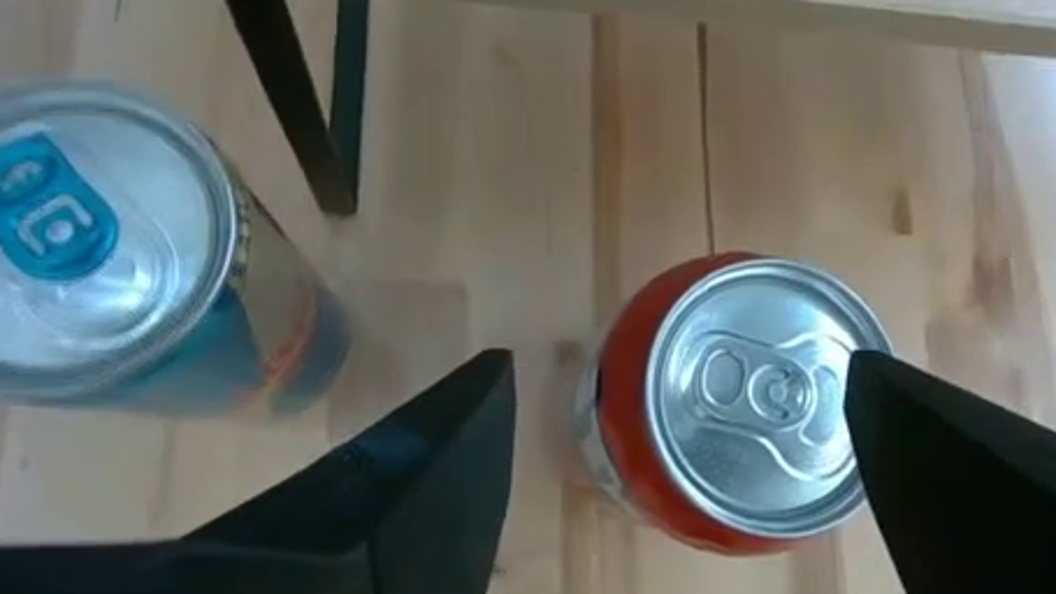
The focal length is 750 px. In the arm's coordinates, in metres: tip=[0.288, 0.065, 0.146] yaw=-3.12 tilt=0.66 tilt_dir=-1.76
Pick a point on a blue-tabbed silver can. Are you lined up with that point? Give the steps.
Blue-tabbed silver can: pixel (66, 256)
Where the gripper would land if it went straight down: (652, 409)
Gap right in the picture ≈ -0.098 m
Gap up in the picture ≈ 0.020 m
Picture right, in the arm's axes = (cos(yaw), sin(yaw)) = (cos(-3.12), sin(-3.12)) = (-1.000, -0.022)
Picture up, in the arm's axes = (-sin(yaw), cos(yaw)) = (0.022, -1.000)
Move = gap right · picture right + gap up · picture up = -0.098 · (-1.000, -0.022) + 0.020 · (0.022, -1.000) = (0.098, -0.018) m
Goal = tip + move = (0.288, 0.065) + (0.098, -0.018) = (0.386, 0.047) m
Length of the move = √(0.098² + (-0.018)²) = 0.100 m
Lined up (within 0.02 m)? 0.100 ≥ 0.02, so no
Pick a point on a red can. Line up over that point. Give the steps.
Red can: pixel (743, 430)
Where the gripper would land if it went straight down: (652, 409)
Gap right in the picture ≈ 0.019 m
Gap up in the picture ≈ -0.004 m
Picture right, in the arm's axes = (cos(yaw), sin(yaw)) = (cos(-3.12), sin(-3.12)) = (-1.000, -0.022)
Picture up, in the arm's axes = (-sin(yaw), cos(yaw)) = (0.022, -1.000)
Move = gap right · picture right + gap up · picture up = 0.019 · (-1.000, -0.022) + (-0.004) · (0.022, -1.000) = (-0.019, 0.004) m
Goal = tip + move = (0.288, 0.065) + (-0.019, 0.004) = (0.269, 0.069) m
Length of the move = √((-0.019)² + 0.004²) = 0.019 m
Lined up before the move (within 0.02 m)? 0.019 < 0.02, so yes
